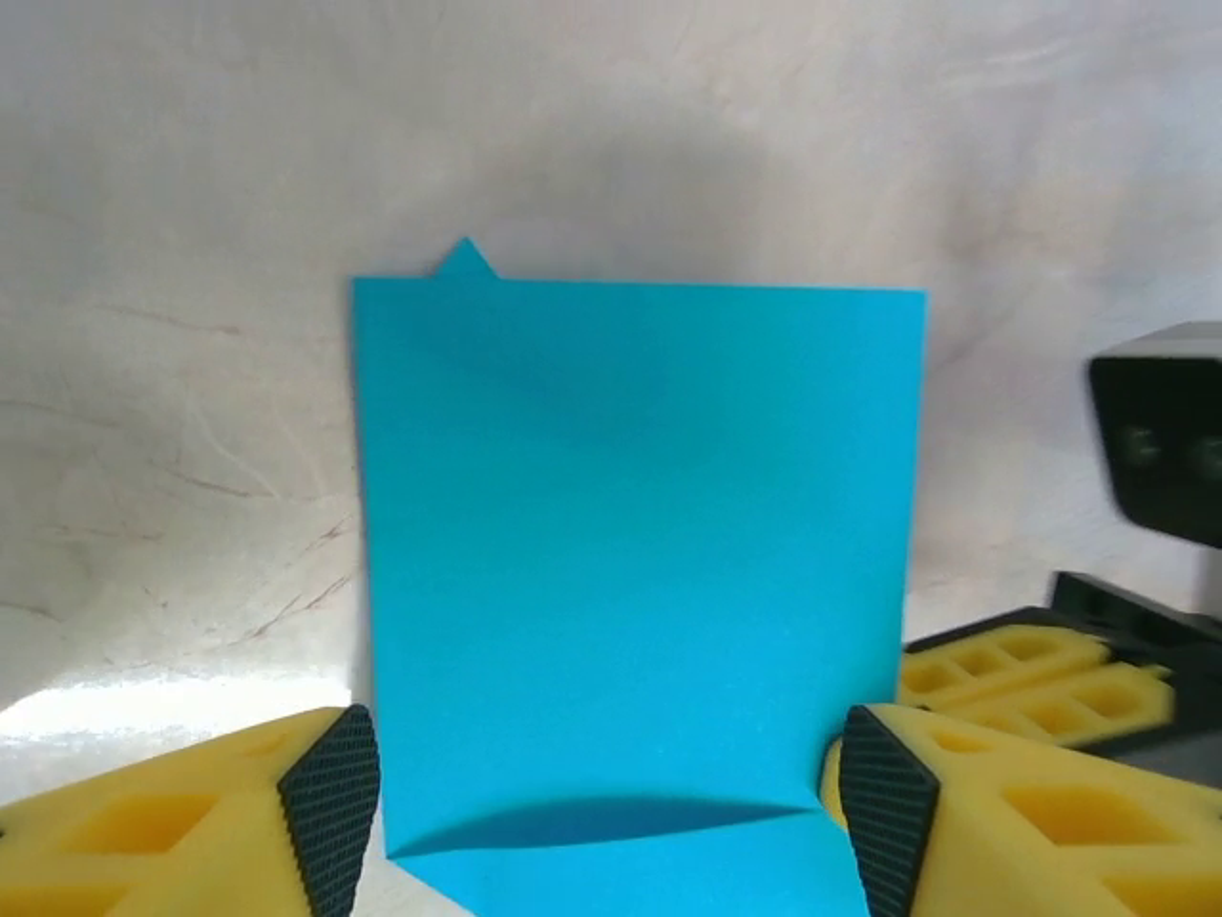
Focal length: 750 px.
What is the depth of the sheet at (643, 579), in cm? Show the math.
Real size ≈ 9.8 cm
Edge pixels: (371, 579), (905, 579)
Size in pixels = 905 - 371 = 534 px
Depth = focal length × real size / size in pixels = 750 × 9.8 / 534 = 13.8 cm
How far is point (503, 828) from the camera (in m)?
0.139
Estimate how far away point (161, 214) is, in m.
0.097
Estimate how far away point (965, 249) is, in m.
0.223
